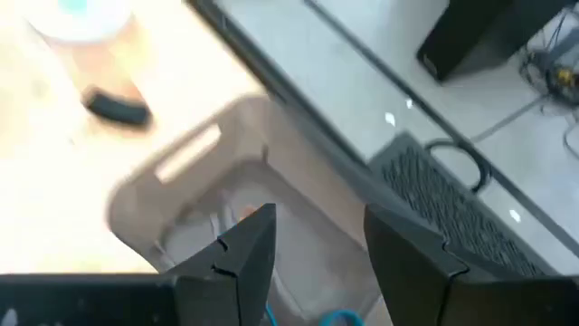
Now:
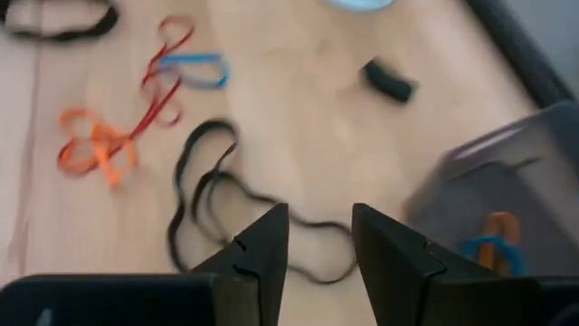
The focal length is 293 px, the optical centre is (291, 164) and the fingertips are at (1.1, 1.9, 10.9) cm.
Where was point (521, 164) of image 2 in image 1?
[265, 154]
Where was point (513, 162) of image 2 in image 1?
[258, 154]
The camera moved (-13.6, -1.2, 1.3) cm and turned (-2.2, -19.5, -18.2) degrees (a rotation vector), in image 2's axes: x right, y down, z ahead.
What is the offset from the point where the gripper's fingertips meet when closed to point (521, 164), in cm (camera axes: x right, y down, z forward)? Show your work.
In image 1: (265, 154)
Lens distortion: small
Without the rotation = (265, 154) rotated by (2.2, 19.5, 18.2) degrees = (371, 151)
Parallax in x = 371 - 521 = -150 px
Pixels from centre = 371 - 291 = 80 px
Depth = (focal length * move right - pixels from centre * move ahead) / parallax = (293 * (-13.6) - 80 * 1.3) / (-150) = (-3984.8 - 104) / (-150) = -4088.8 / (-150) = 27.3 cm
Right of the camera ~ 21.8 cm
Down from the camera ~ 0.0 cm
From the fingertips = (right, down, depth) - fingertips = (21.8, 0.0, 27.3) - (1.1, 1.9, 10.9) = (20.7, -1.9, 16.4) cm
If I closed now, would that point be between the fingertips? no
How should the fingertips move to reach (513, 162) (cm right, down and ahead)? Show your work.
In image 1: (258, 154)
Lens distortion: small
Without the rotation = (258, 154) rotated by (2.2, 19.5, 18.2) degrees = (364, 149)
Parallax in x = 364 - 513 = -149 px
Pixels from centre = 364 - 291 = 73 px
Depth = (focal length * move right - pixels from centre * move ahead) / parallax = (293 * (-13.6) - 73 * 1.3) / (-149) = (-3984.8 - 94.9) / (-149) = -4079.7 / (-149) = 27.4 cm
Right of the camera ~ 21.1 cm
Down from the camera ~ -0.2 cm
From the fingertips = (right, down, depth) - fingertips = (21.1, -0.2, 27.4) - (1.1, 1.9, 10.9) = (20.0, -2.1, 16.5) cm
If I closed now, would that point be between the fingertips? no
